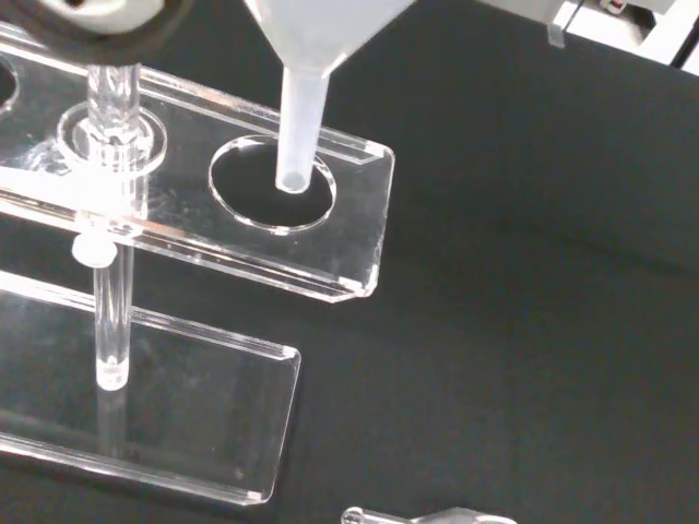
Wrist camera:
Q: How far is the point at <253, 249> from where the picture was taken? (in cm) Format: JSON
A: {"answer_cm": 22.0}
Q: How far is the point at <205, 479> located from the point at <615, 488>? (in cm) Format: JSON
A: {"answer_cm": 25.4}
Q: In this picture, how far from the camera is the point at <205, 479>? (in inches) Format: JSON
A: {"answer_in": 13.9}
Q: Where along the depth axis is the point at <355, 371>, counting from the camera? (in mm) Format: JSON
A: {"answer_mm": 419}
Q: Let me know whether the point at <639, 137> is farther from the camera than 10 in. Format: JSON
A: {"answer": true}
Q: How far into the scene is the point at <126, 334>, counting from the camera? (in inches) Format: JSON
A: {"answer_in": 13.0}
